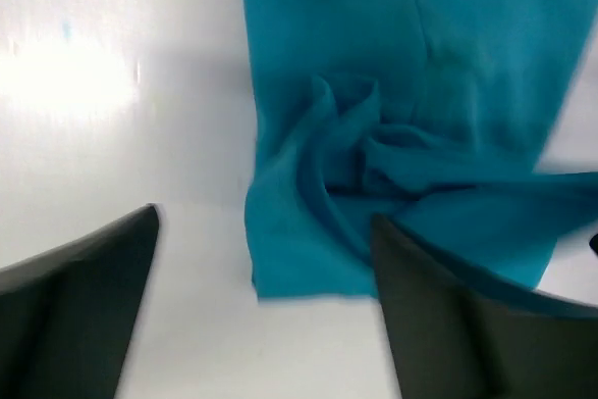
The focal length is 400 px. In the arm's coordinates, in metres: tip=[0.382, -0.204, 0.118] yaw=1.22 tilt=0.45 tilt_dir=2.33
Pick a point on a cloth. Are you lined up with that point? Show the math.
Cloth: pixel (417, 48)
Spot straight below the gripper: (234, 122)
Error right in the image ≈ 0.105 m
Error up in the image ≈ 0.042 m
Image right, in the arm's axes = (cos(yaw), sin(yaw)) = (cos(1.22), sin(1.22)) = (0.344, 0.939)
Image up, in the arm's axes = (-sin(yaw), cos(yaw)) = (-0.939, 0.344)
Move = error right × image right + error up × image up = 0.105 × (0.344, 0.939) + 0.042 × (-0.939, 0.344) = (-0.003, 0.113) m
Target = tip + move = (0.382, -0.204) + (-0.003, 0.113) = (0.379, -0.091) m
Length of the move = √((-0.003)² + 0.113²) = 0.113 m
Lined up (within 0.02 m)? 0.113 ≥ 0.02, so no
